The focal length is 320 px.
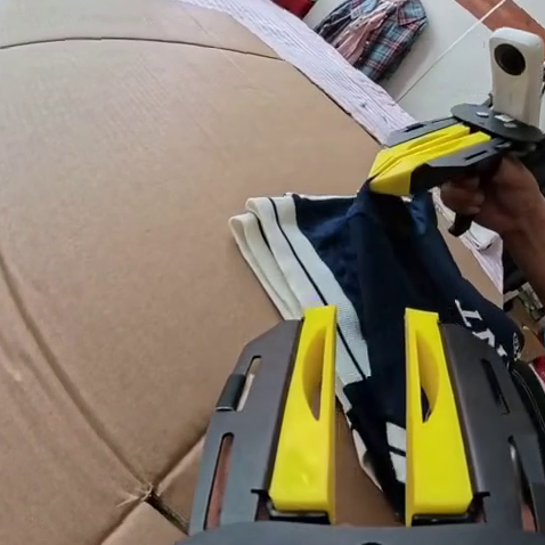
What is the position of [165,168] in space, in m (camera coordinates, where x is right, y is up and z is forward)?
(-0.111, 0.105, 0.319)

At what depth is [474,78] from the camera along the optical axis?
159.5 centimetres

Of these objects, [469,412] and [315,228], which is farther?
[315,228]

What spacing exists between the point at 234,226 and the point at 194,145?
5.29 inches

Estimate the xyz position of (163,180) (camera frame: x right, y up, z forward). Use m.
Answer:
(-0.108, 0.089, 0.307)

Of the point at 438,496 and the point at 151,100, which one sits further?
the point at 151,100

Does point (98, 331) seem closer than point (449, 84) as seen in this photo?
Yes

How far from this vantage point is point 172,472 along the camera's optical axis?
0.547 feet

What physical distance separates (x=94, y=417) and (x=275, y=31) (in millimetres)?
1381

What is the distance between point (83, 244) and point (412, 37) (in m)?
2.299

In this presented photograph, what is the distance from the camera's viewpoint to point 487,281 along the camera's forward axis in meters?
0.626

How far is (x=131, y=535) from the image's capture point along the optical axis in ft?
0.438

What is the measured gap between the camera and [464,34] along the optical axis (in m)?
1.527

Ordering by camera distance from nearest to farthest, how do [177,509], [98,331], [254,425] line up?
[254,425], [177,509], [98,331]

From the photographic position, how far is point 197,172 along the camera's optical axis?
0.336 m

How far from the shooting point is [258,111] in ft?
1.635

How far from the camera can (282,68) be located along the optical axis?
710 mm

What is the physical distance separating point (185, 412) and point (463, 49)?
2.414 meters

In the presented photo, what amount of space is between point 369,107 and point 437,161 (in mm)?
1008

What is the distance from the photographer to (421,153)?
20.6 centimetres

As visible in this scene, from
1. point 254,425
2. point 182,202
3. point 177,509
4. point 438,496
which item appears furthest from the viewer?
point 182,202

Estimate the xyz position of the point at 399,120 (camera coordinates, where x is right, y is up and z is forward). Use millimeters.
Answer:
(457, 607, 1113)

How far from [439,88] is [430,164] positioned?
7.202ft
